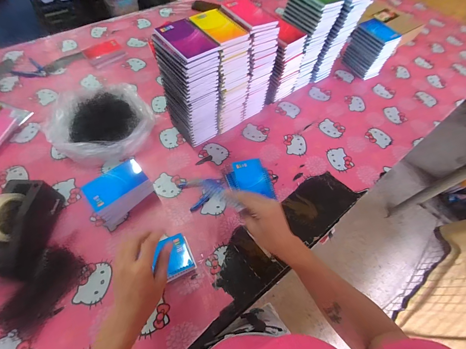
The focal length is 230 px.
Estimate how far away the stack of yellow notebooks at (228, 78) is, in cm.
65.2
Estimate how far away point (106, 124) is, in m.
0.622
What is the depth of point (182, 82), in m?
0.567
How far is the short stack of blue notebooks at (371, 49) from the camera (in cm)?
87.2
